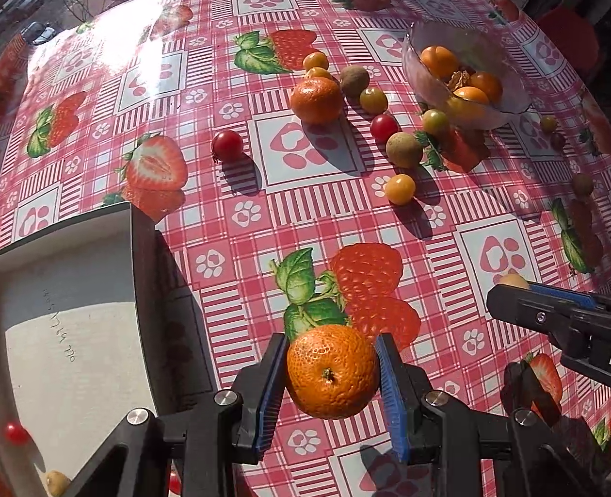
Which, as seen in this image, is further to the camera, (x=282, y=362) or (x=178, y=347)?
(x=178, y=347)

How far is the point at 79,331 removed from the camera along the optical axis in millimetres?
161

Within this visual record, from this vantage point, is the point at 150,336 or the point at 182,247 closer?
the point at 150,336

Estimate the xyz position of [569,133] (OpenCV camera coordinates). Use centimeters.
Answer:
(31.6, -14.9, 23.8)

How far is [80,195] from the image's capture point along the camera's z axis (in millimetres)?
194

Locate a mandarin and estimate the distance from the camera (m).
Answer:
(332,372), 0.092 m

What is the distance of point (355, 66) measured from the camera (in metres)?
0.211

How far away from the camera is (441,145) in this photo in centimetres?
21.9

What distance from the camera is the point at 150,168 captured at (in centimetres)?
20.1

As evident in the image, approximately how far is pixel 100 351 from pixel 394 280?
0.671 ft

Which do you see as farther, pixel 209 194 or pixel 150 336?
pixel 209 194

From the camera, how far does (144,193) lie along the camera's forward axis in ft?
0.639

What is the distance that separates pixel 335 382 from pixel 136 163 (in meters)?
0.212

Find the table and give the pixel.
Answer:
[426,234]

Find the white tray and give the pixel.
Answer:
[63,282]

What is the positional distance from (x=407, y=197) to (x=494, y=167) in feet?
0.352

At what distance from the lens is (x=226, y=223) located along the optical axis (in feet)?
0.630

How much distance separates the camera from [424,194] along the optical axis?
0.671 feet

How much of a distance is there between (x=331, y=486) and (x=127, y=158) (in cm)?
28.0

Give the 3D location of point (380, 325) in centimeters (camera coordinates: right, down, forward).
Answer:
(4.7, 4.8, 17.7)
